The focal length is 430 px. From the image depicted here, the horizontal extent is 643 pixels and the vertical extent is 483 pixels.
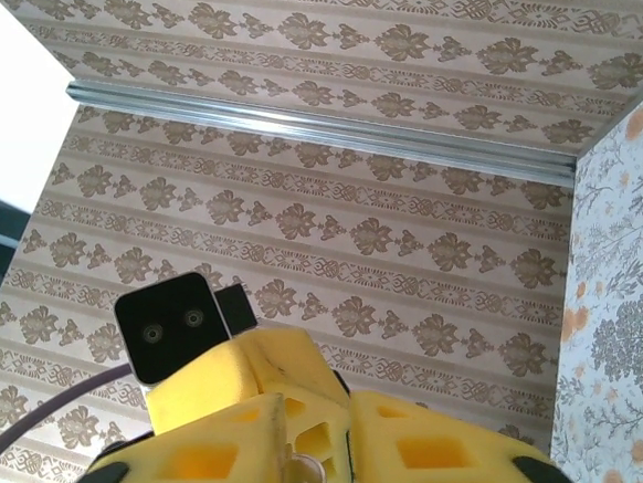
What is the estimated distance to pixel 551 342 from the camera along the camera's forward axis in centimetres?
68.0

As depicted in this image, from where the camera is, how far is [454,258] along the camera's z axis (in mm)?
732

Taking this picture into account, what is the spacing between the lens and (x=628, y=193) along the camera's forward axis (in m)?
0.504

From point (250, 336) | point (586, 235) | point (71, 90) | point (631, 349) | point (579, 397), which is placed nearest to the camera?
point (250, 336)

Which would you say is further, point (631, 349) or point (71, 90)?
point (71, 90)

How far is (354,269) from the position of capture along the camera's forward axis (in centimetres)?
74.2

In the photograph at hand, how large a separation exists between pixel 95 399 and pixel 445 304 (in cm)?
61.0

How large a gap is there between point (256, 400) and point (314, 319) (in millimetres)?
648

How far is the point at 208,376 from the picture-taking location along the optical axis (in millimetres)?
102

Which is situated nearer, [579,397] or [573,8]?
[573,8]

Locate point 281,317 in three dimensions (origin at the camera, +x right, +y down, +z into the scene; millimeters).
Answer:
(-69, 129, 729)

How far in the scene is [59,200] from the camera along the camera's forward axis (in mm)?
825

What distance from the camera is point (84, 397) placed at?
0.717m

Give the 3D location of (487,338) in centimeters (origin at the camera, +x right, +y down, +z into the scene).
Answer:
(26.6, 15.5, 69.1)

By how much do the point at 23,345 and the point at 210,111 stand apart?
1.791 ft

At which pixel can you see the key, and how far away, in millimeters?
[305, 481], 102 millimeters

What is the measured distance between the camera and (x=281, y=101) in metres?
0.776
